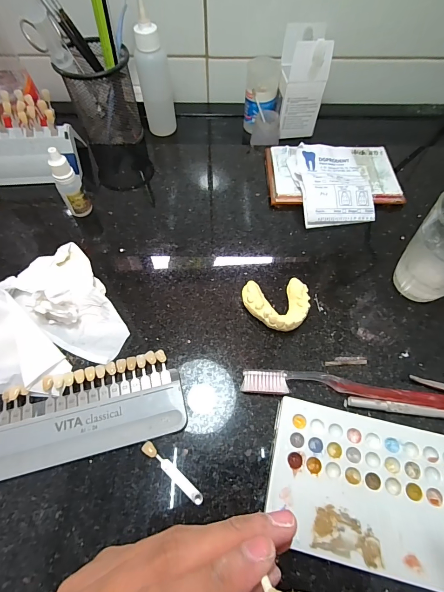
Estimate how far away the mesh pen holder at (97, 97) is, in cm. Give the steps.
Opposite edges: (86, 38), (137, 143)
True size ≈ 15.4 cm
Apparent size = sqrt((137 - 86)^2 + (143 - 38)^2) = 117 px
Focal length ≈ 310 px
Depth = focal length * true size / apparent size = 310 * 15.4 / 117 = 40.8 cm
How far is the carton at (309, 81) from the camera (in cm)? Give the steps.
Opposite edges: (311, 23), (294, 138)
True size ≈ 15.4 cm
Apparent size = sqrt((311 - 294)^2 + (138 - 23)^2) = 116 px
Depth = focal length * true size / apparent size = 310 * 15.4 / 116 = 41.2 cm
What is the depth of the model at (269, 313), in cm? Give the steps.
Opposite edges: (243, 304), (310, 304)
True size ≈ 6.2 cm
Apparent size = 310 - 243 = 67 px
Depth = focal length * true size / apparent size = 310 * 6.2 / 67 = 28.7 cm
